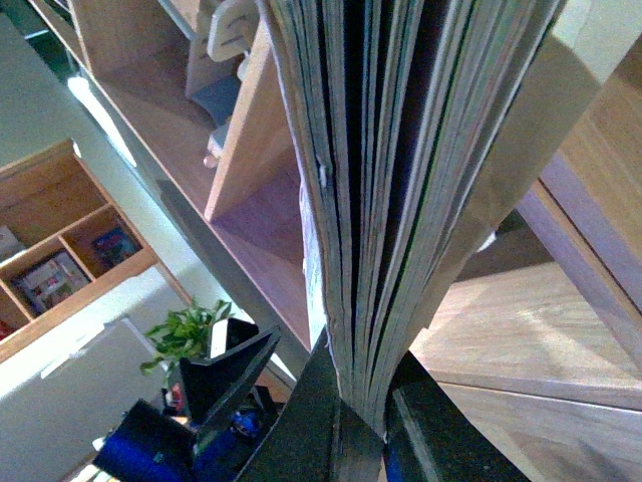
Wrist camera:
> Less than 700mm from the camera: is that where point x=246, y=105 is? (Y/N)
Y.
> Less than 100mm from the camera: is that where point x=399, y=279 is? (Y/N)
Y.
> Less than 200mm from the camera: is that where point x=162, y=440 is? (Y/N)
N.
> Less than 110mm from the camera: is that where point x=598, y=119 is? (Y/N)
N.
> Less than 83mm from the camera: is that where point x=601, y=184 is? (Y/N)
N.
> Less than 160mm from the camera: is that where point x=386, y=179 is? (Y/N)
Y.
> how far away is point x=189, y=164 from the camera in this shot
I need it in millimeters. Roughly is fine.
About 728mm.
